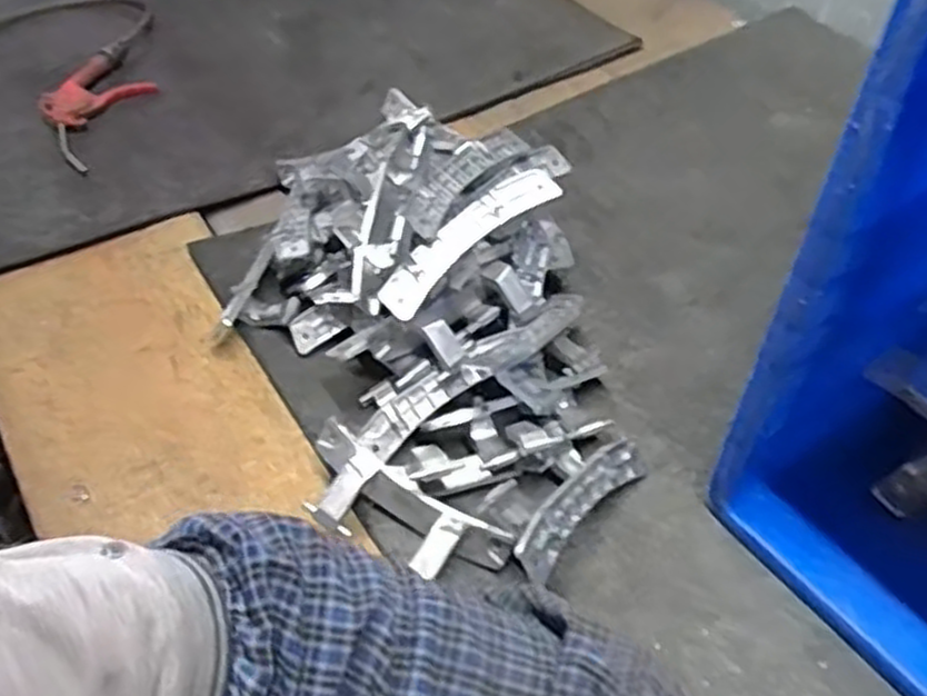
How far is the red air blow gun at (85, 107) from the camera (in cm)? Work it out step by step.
Opposite edges: (153, 82), (75, 171)
Actual span ≈ 13.1 cm
Span in pixels = √((153 − 75)² + (171 − 82)²) = 118 px
Focal length ≈ 830 px
Depth = focal length × actual span ÷ span in pixels = 830 × 13.1 ÷ 118 = 92.1 cm
